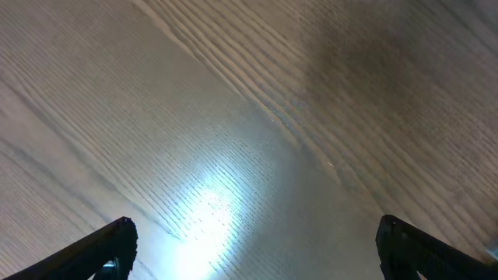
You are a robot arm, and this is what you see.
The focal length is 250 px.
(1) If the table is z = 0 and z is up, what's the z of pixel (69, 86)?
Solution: 0.0 centimetres
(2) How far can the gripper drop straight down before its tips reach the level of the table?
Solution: 19.5 centimetres
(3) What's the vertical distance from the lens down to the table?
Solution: 28.6 centimetres
